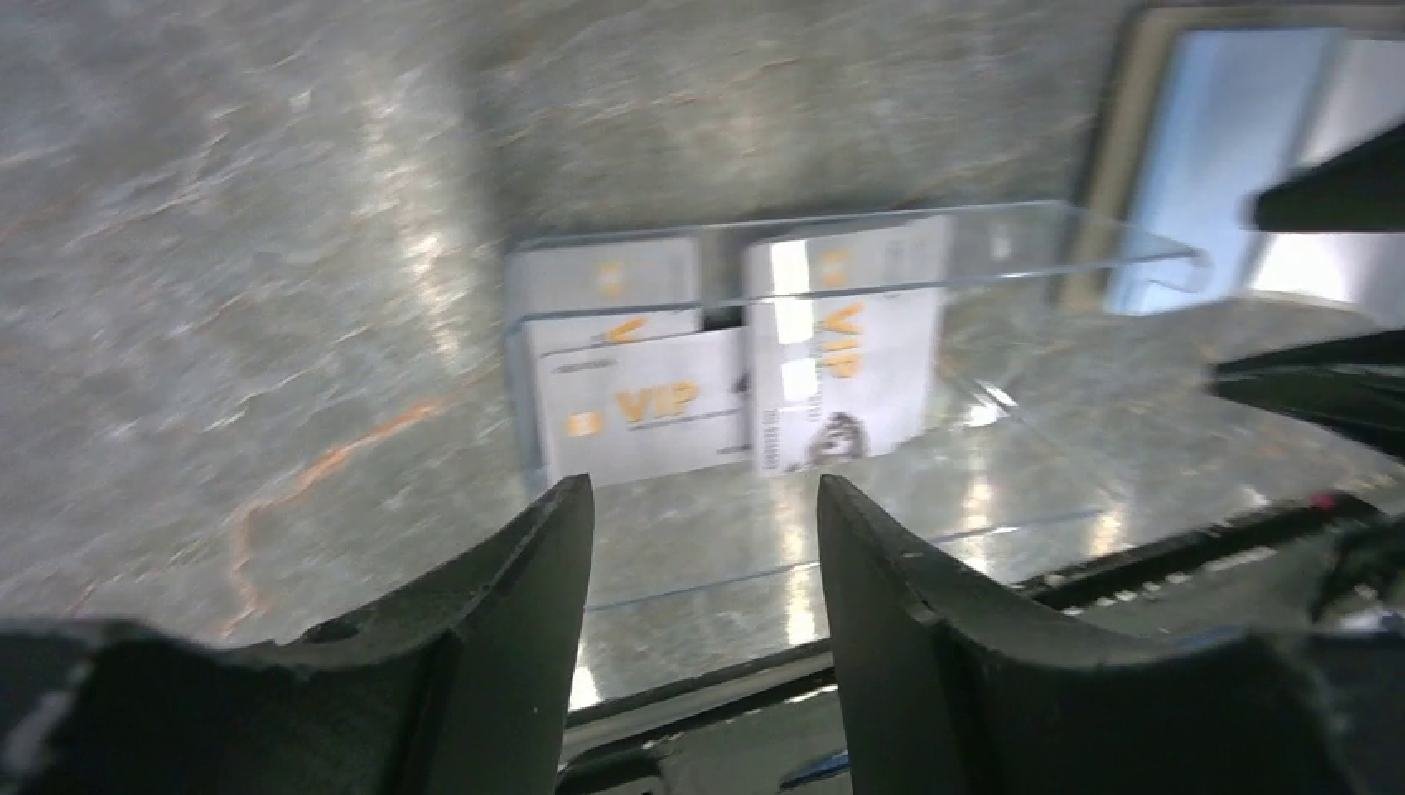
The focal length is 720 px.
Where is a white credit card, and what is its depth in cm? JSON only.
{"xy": [642, 418], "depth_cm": 25.1}
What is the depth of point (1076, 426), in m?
0.314
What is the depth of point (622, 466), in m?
0.260
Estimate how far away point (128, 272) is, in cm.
19.2
